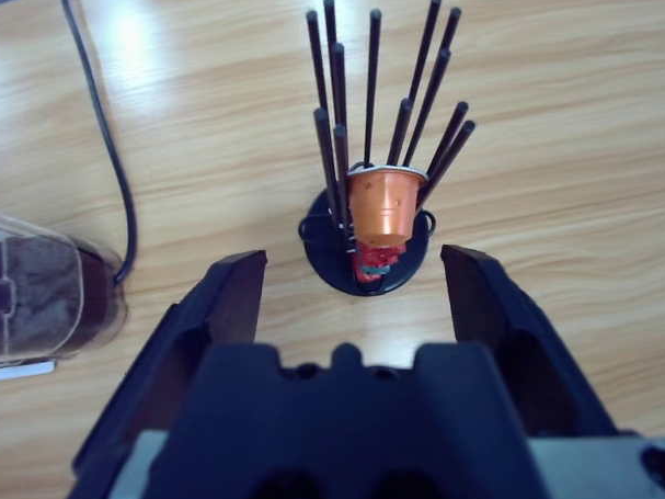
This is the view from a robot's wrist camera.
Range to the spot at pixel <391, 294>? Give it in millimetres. 280 mm.
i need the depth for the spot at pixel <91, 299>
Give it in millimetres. 249 mm.
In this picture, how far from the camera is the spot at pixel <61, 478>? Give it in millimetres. 259 mm.
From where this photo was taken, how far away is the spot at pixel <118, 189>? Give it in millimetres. 314 mm.
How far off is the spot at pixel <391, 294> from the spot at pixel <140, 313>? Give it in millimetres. 220 mm.
